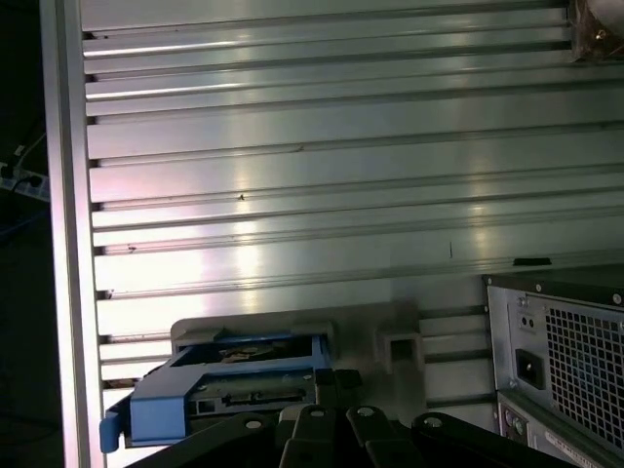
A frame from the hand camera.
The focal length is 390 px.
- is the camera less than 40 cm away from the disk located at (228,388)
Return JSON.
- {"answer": true}
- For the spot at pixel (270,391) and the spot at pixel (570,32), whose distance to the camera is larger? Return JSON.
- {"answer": "spot at pixel (570,32)"}
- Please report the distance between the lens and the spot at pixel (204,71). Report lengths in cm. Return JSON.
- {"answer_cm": 35.4}
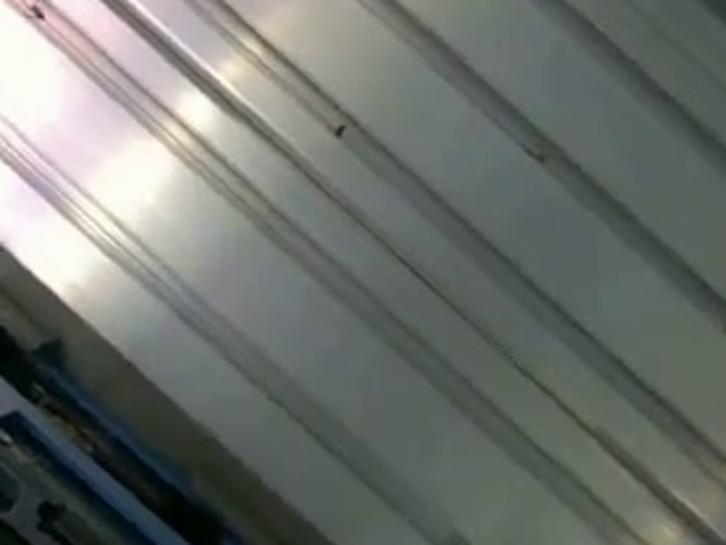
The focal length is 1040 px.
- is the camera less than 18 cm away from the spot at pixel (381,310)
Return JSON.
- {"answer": false}
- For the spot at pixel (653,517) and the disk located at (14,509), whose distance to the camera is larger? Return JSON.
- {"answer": "spot at pixel (653,517)"}
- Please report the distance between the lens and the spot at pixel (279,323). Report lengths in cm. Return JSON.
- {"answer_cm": 34.7}
